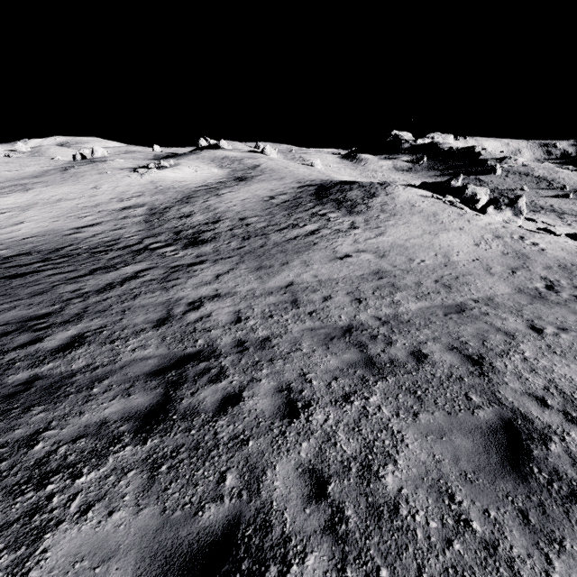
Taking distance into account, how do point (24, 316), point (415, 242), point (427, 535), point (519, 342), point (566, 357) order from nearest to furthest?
1. point (427, 535)
2. point (566, 357)
3. point (519, 342)
4. point (24, 316)
5. point (415, 242)

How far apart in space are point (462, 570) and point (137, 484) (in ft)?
11.1

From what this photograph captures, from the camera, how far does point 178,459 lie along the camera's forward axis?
3.69 metres

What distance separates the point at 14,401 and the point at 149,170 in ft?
129

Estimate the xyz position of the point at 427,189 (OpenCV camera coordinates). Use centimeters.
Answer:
(1484, -1052, 3073)

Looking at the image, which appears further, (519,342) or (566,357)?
(519,342)

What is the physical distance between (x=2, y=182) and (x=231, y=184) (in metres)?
25.5

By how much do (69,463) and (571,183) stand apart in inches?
3981

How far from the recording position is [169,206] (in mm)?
27719

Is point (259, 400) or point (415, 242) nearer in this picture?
point (259, 400)

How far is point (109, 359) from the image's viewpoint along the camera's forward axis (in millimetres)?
6422

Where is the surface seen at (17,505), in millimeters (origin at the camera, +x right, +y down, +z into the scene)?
(-2878, 2303, 3064)

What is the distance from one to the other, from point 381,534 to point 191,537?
184 centimetres

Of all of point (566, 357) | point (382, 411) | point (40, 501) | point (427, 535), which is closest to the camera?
point (427, 535)

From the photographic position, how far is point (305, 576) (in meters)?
2.46

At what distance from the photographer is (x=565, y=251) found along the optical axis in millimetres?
16656

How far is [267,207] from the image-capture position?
2652 centimetres

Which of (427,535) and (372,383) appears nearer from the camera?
(427,535)

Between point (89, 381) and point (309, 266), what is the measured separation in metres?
9.47

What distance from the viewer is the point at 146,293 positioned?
10445 mm

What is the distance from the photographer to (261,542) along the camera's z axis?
8.93ft

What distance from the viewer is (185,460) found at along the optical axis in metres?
3.67

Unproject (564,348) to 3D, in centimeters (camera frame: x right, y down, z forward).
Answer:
(650, 141, 679)
